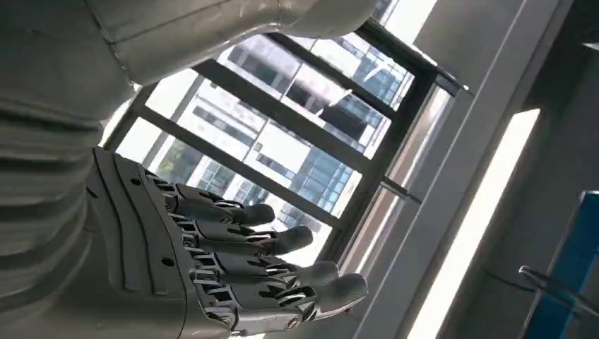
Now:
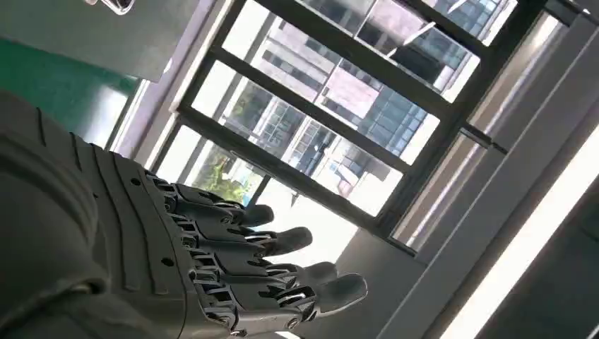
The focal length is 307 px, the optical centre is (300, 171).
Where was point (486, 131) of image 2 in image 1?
[403, 184]
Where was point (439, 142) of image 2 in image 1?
[363, 195]
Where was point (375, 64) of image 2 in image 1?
[302, 123]
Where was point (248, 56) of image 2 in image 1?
[176, 114]
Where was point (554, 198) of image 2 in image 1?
[462, 243]
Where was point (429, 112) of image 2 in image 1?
[353, 168]
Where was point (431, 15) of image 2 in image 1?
[348, 84]
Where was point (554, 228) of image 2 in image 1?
[465, 271]
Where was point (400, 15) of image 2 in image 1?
[324, 80]
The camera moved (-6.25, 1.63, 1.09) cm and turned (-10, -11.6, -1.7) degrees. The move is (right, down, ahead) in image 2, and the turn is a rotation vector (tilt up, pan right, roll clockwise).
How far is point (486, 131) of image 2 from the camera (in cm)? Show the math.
Same point in image 1: (403, 184)
Lens distortion: small
With the camera's turn undone = (403, 184) rotated by (10, 11.6, 1.7) degrees = (480, 133)
Parallax in x = 480 − 486 = -6 px, too small to triangulate
Estimated depth ≈ 278.6 cm
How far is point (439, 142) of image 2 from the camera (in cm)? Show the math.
Same point in image 1: (363, 195)
Lens distortion: small
With the camera's turn undone = (363, 195) rotated by (10, 11.6, 1.7) degrees = (432, 144)
Parallax in x = 432 − 439 = -7 px, too small to triangulate
Estimated depth ≈ 275.8 cm
